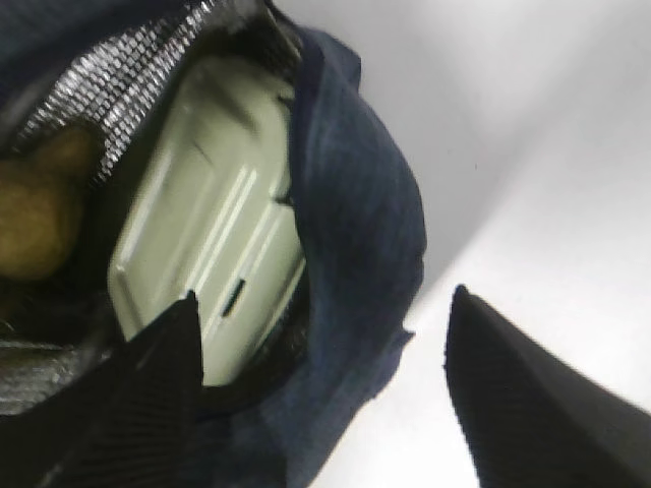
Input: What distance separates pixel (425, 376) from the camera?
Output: 11.1 inches
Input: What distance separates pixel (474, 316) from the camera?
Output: 4.1 inches
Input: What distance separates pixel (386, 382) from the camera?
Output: 11.1 inches
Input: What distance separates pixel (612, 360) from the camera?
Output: 10.0 inches
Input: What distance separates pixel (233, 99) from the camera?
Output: 7.4 inches
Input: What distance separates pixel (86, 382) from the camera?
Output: 3.2 inches
